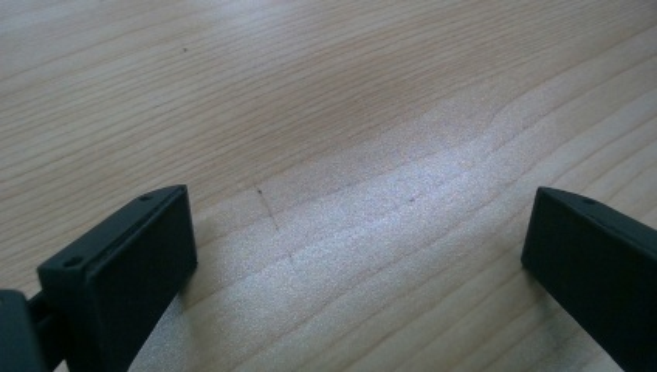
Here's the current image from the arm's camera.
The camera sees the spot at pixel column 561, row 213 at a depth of 0.074 m.
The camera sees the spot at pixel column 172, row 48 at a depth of 0.134 m.
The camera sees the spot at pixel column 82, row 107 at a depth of 0.122 m.
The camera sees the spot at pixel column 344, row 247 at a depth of 0.101 m.
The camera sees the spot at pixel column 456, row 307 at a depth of 0.094 m.
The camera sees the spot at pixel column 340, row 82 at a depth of 0.127 m.
